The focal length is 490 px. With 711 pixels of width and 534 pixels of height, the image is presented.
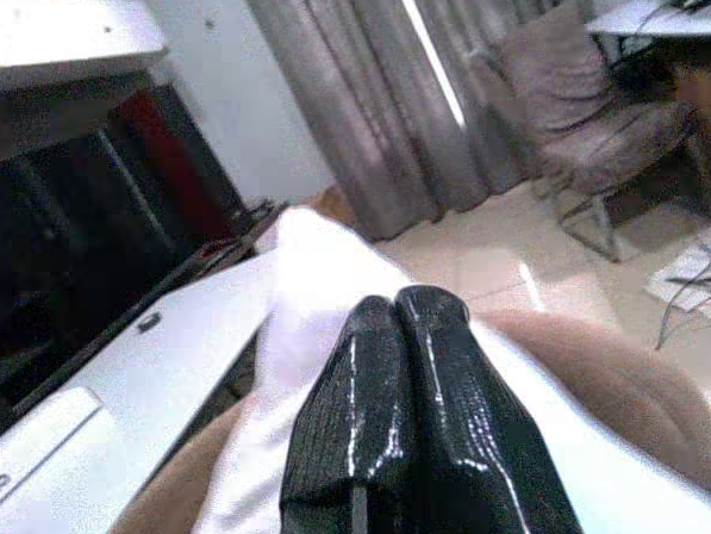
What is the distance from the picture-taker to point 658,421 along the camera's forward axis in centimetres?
55.6

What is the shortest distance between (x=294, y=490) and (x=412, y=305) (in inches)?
1.48

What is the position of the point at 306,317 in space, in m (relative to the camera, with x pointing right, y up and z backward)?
(-0.012, -0.012, -0.119)

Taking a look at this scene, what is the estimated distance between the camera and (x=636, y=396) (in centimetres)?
56.0

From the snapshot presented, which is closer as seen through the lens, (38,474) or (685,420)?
(685,420)

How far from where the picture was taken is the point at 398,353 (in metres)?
0.07

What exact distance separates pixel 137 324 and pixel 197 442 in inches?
28.51

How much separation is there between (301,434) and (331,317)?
0.160 feet

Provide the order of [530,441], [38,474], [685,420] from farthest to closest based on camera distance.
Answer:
[38,474], [685,420], [530,441]

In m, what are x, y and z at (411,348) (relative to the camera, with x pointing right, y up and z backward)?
(0.009, -0.013, -0.078)

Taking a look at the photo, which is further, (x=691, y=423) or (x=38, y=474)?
(x=38, y=474)

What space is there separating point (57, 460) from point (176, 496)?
1.313 ft

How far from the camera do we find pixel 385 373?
0.07 meters

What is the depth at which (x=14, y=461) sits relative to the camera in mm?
811

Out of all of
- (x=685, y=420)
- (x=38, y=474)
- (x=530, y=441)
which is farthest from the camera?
(x=38, y=474)

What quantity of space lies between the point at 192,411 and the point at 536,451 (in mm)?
758

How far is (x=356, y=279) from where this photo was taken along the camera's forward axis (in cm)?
11.6

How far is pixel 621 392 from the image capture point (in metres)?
0.56

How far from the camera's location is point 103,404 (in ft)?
3.03

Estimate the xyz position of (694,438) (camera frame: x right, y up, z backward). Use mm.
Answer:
(402, -202, -564)

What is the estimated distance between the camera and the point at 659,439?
558 mm

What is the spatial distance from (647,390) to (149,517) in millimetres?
592

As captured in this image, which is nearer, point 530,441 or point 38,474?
point 530,441
